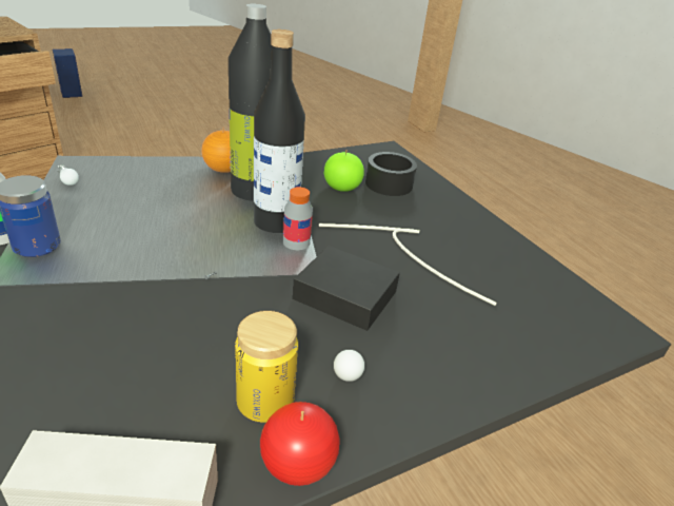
Please tell me the depth of the box located at (345, 287) as seen from the camera. (in cm) 71.1cm
Please tell me the depth of the bottle located at (297, 219) as seen from the camera. (in cm) 80.1cm
Please tell me the depth of point (395, 193) as seen from the camera. (in cm) 101.0cm
